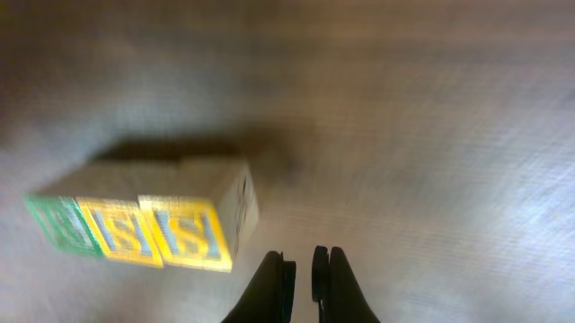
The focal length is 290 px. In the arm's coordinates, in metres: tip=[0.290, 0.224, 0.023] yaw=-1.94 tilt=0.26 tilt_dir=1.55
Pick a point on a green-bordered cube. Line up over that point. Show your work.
Green-bordered cube: at (68, 222)
Spot straight below the gripper: (303, 206)
Error right in the picture ≈ -0.093 m
Error up in the picture ≈ -0.004 m
Picture right, in the arm's axes = (cos(yaw), sin(yaw)) = (cos(-1.94), sin(-1.94)) = (-0.361, -0.933)
Picture up, in the arm's axes = (-sin(yaw), cos(yaw)) = (0.933, -0.361)
Move = error right × picture right + error up × picture up = -0.093 × (-0.361, -0.933) + (-0.004) × (0.933, -0.361) = (0.030, 0.088) m
Goal = tip + move = (0.290, 0.224) + (0.030, 0.088) = (0.320, 0.312) m
Distance to move = √(0.030² + 0.088²) = 0.093 m
Lined up already (within 0.02 m)? 0.093 ≥ 0.02, so no
